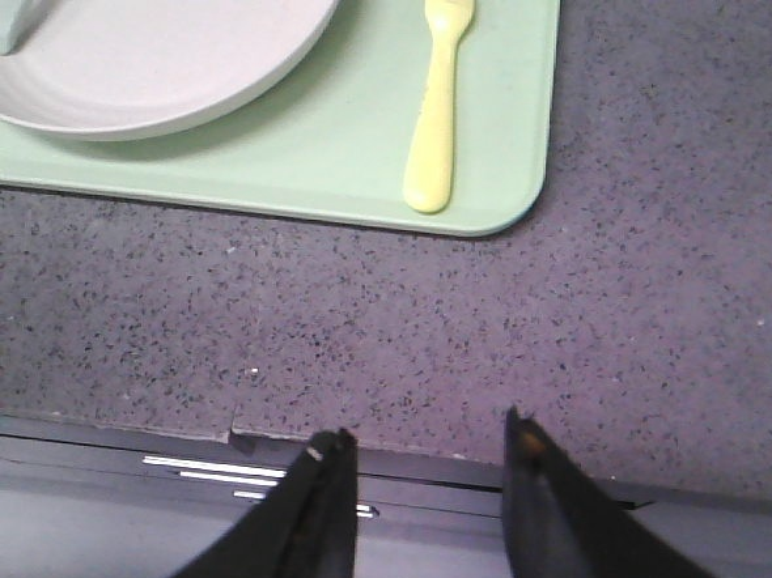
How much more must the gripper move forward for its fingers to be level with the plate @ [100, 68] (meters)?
0.267 m.
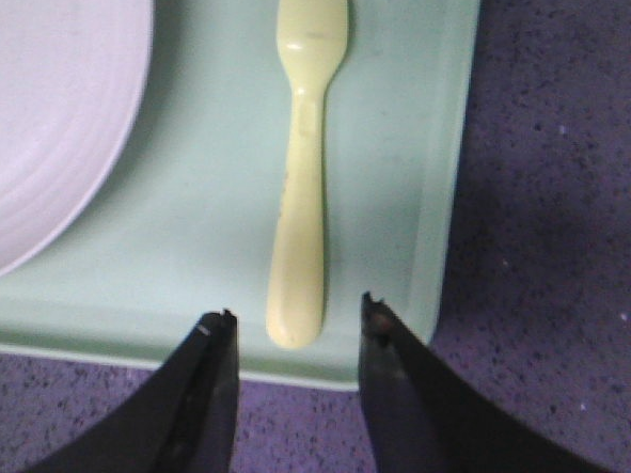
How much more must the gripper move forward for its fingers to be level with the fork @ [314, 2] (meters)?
0.111 m.
